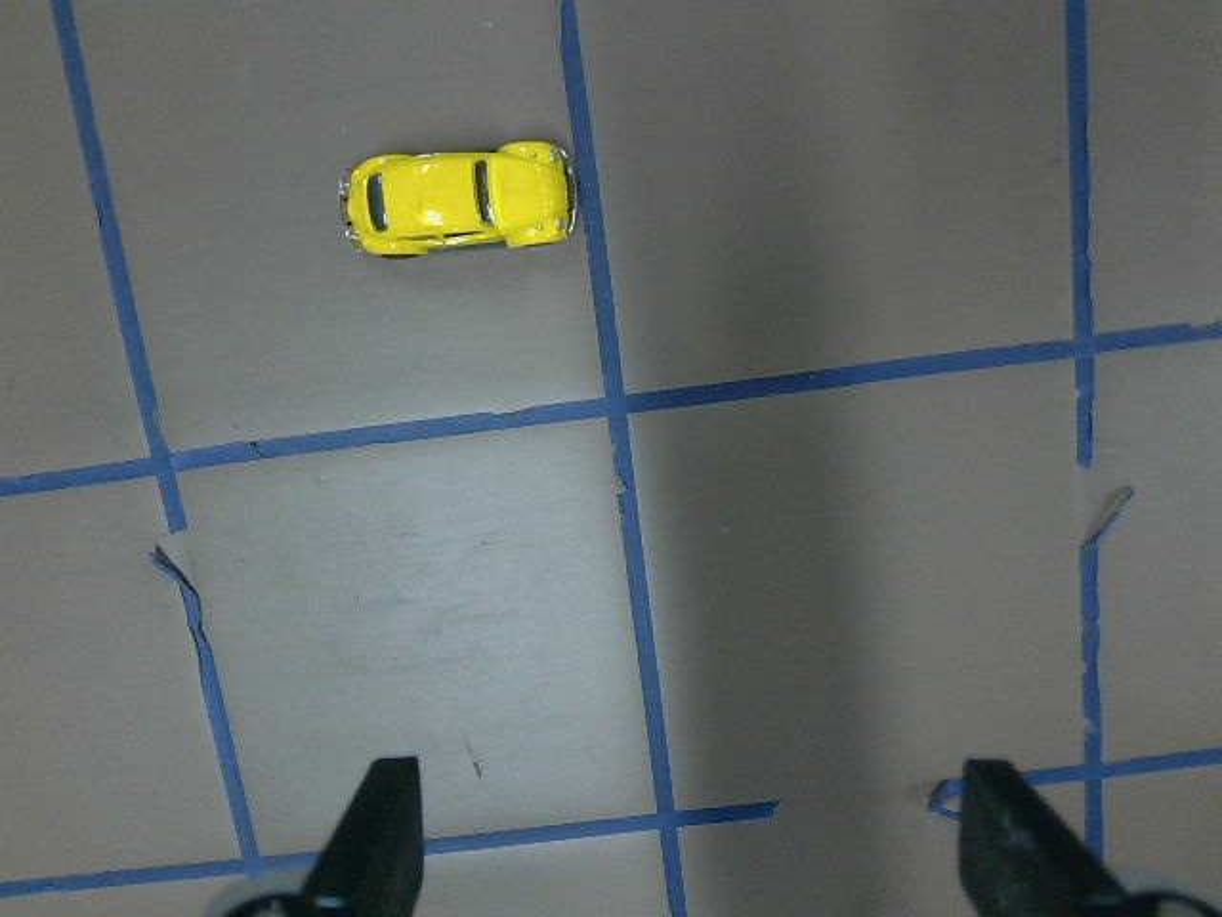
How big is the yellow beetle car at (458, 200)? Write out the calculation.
True span ≈ 11.3 cm
Opposite edges: (342, 212), (574, 189)
Span in pixels = √((574 - 342)² + (212 - 189)²) = 233 px
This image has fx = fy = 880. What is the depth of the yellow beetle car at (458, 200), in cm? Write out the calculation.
Distance from the camera = focal length · true span / span in pixels = 880 · 11.3 / 233 = 42.7 cm
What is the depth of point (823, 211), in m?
0.443
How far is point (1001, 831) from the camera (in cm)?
13.0
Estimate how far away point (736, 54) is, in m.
0.429
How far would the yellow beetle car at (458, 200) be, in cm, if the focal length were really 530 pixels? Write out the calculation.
Distance from the camera = focal length · true span / span in pixels = 530 · 11.3 / 233 = 25.7 cm
